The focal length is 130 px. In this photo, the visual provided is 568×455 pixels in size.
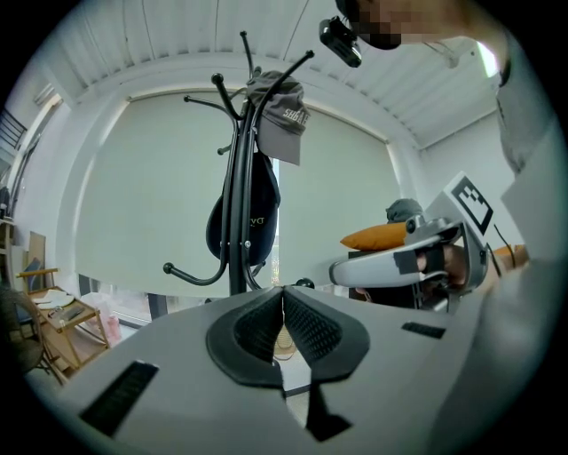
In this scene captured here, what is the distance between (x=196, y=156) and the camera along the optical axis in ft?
2.620

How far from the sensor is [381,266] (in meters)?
0.093

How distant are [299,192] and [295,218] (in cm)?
20.7

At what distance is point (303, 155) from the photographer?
1.066 meters

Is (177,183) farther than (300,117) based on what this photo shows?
Yes

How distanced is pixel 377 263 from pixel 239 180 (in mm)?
239

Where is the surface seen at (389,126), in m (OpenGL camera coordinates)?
(1.600, 1.482, -1.437)

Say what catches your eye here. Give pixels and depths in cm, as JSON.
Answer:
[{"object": "pole", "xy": [235, 222], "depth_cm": 22.1}]

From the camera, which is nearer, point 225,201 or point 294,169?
point 225,201

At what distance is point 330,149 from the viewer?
1179 millimetres

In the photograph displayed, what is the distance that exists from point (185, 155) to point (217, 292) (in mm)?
970

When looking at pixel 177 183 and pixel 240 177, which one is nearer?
pixel 240 177

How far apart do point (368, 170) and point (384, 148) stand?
30.87 inches

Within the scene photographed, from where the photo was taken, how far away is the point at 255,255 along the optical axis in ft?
0.805

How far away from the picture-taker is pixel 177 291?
0.638 metres

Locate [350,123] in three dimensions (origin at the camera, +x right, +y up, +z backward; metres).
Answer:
(0.851, 1.295, -1.365)

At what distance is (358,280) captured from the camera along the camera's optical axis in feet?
0.335

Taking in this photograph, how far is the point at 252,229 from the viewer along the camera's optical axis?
0.304 meters
